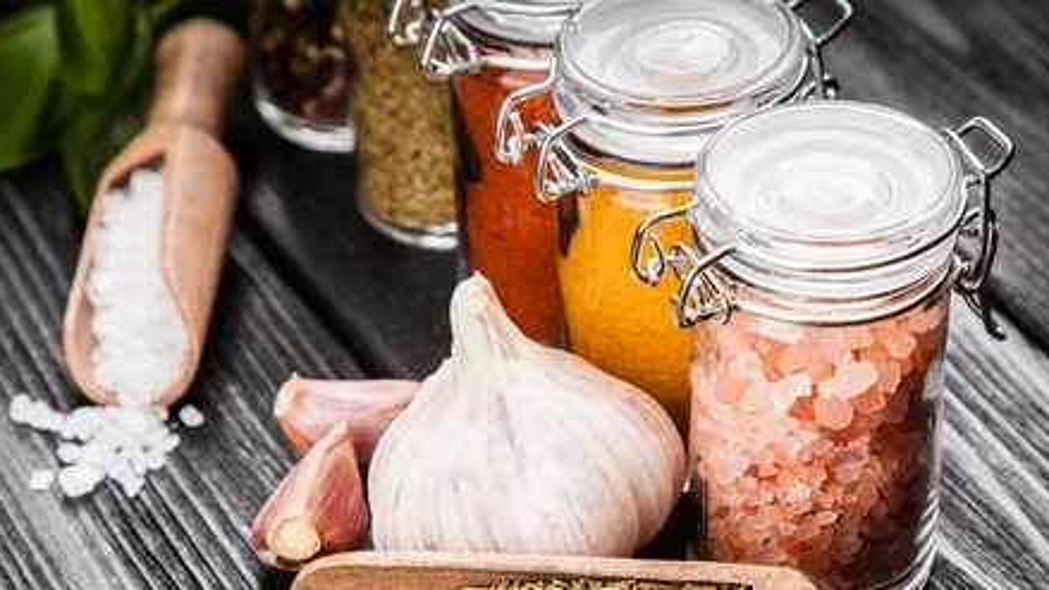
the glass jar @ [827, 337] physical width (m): 0.058
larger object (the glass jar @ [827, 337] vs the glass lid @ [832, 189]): glass jar
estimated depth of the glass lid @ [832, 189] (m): 0.482
